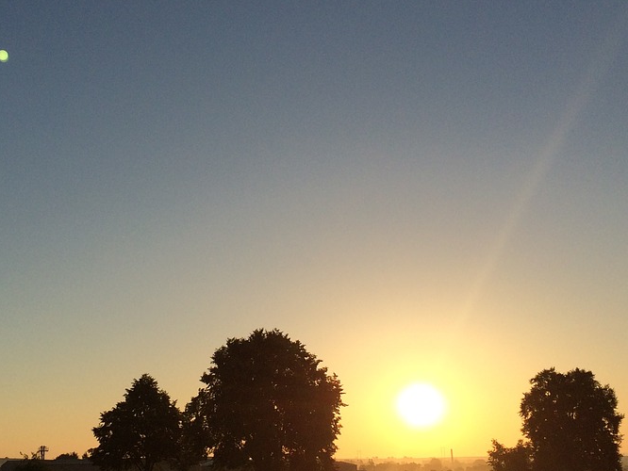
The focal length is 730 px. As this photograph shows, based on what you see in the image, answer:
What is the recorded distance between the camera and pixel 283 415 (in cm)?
6454

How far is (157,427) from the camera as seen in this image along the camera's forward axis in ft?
234

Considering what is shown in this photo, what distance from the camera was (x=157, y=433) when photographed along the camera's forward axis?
7111cm

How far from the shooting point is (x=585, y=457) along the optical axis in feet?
239

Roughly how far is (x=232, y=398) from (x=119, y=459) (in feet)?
52.8

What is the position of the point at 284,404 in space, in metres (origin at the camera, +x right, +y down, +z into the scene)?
(-2.78, 15.20, 64.94)

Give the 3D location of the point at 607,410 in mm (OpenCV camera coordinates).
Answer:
(27857, 17088, 74506)

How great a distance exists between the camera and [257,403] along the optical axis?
6337cm

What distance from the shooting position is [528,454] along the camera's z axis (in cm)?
7577

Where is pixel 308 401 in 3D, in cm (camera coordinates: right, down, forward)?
(-63, 1507, 6573)

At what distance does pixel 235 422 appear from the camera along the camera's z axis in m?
63.0

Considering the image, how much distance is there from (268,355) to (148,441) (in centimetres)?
1639

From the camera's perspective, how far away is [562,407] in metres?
74.2

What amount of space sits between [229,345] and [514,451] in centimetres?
3229

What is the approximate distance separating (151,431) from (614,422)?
44867 millimetres

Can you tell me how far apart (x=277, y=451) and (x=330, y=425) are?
5.71 meters

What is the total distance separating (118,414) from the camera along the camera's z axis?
71.1 meters

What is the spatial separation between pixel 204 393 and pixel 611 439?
39282 mm
